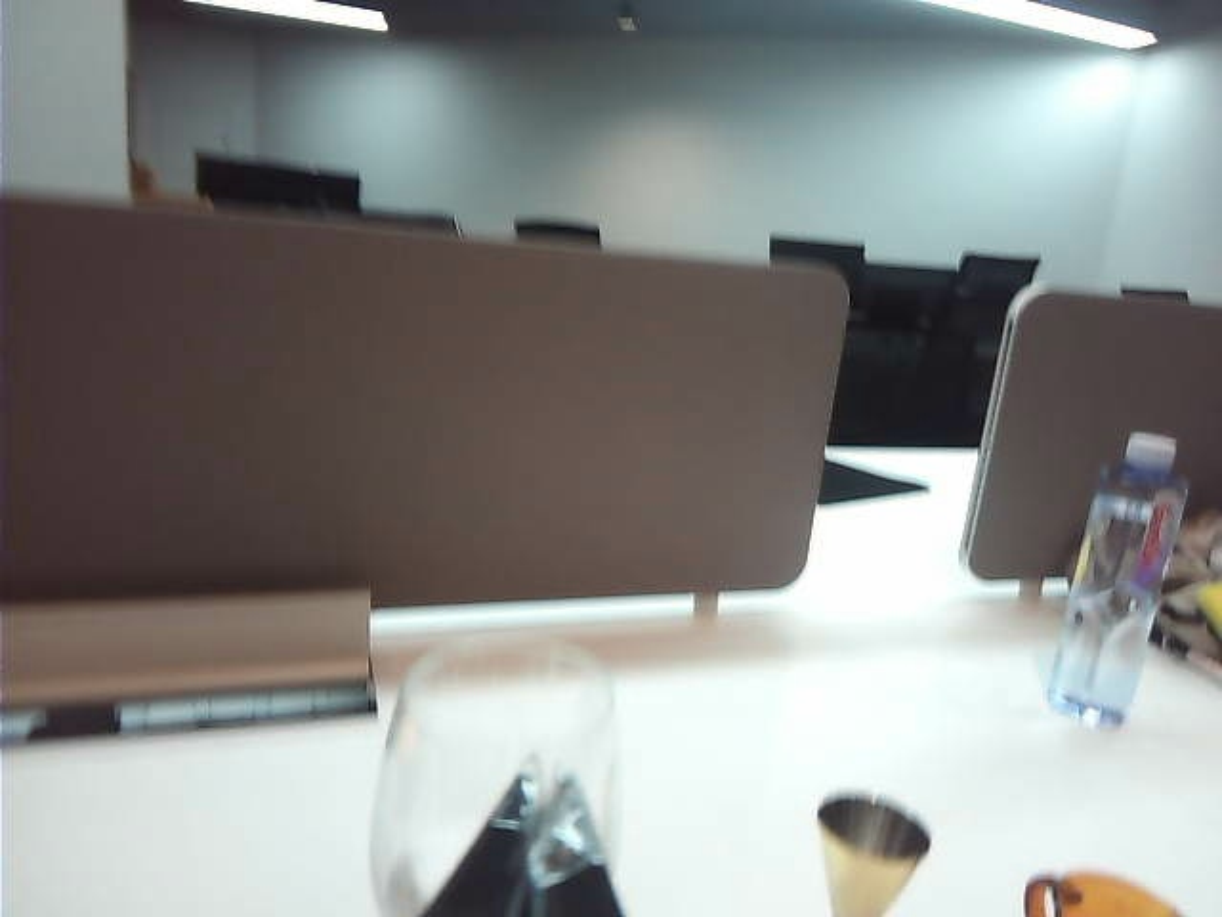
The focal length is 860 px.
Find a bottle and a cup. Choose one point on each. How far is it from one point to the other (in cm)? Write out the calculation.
Bottle: pixel (1138, 497), depth ≈ 66.3 cm
Cup: pixel (875, 841), depth ≈ 33.8 cm
Offset across the image ≈ 31.6 cm
Depth offset = 66.3 − 33.8 = 32.5 cm
Total distance = √(offset across the image² + depth offset²) = √(31.6² + 32.5²) = 45.3 cm
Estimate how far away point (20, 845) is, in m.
0.454
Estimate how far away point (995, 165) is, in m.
3.765
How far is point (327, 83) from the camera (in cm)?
355.0
